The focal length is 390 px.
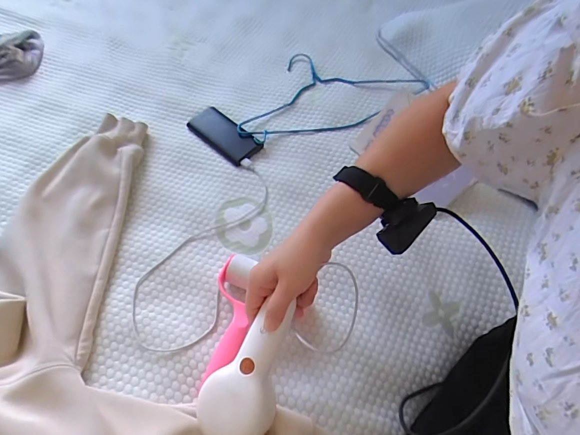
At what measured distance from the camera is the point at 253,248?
59.8cm

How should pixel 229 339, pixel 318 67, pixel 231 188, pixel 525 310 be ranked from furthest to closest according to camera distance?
1. pixel 318 67
2. pixel 231 188
3. pixel 229 339
4. pixel 525 310

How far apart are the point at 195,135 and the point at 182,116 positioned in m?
0.065

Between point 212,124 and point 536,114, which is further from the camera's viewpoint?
point 212,124

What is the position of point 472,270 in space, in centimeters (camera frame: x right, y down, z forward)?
(27.6, 8.0, 58.8)

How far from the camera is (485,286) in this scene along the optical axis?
580mm

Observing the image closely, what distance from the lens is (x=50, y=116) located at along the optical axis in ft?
2.464

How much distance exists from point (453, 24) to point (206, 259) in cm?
66.8

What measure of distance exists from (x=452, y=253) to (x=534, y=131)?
0.371m

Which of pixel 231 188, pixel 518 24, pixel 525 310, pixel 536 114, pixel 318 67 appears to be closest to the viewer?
pixel 536 114

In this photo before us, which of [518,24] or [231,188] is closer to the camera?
[518,24]

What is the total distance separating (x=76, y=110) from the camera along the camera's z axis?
2.483 ft

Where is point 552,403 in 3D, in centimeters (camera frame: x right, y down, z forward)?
(16.5, 11.7, 24.5)

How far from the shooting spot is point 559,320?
0.242 m

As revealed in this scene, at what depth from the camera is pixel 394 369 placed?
514 millimetres

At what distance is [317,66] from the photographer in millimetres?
816

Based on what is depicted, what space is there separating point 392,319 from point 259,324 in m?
0.219

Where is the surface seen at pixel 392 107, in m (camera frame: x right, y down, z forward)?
(0.181, -0.195, 0.690)

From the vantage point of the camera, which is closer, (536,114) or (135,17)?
(536,114)

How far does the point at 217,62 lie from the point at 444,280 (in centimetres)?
63.0

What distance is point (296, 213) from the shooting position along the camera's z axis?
63.7cm

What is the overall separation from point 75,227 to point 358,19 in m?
0.739

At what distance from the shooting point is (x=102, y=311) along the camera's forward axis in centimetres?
53.7
